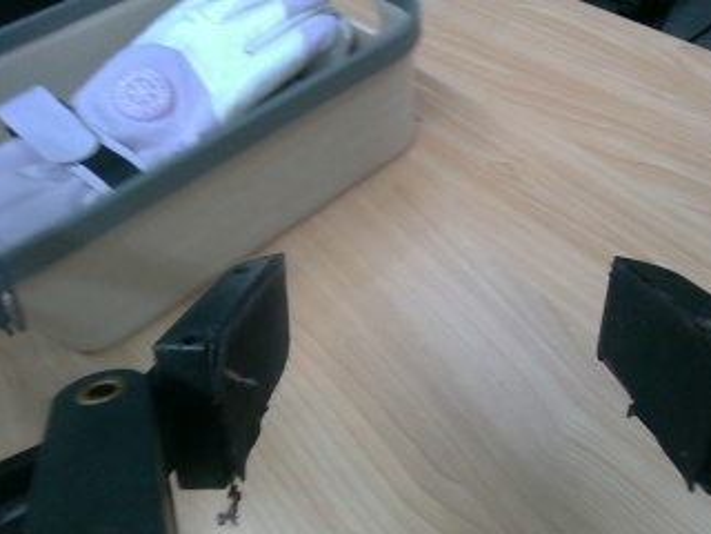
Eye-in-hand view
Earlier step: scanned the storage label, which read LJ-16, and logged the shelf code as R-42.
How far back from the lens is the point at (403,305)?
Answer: 25.3 centimetres.
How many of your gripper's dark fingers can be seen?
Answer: Two fingers
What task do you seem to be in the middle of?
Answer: It looks like I am putting a glove into a bin on the table or taking one out.
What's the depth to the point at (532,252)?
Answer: 25.8 centimetres.
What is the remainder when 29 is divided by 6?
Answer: It is five
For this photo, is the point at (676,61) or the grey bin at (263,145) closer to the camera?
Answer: The grey bin at (263,145).
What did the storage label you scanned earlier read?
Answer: The storage label read LJ-16.
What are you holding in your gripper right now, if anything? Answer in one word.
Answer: Nothing
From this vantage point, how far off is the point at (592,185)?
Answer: 27.7 centimetres.
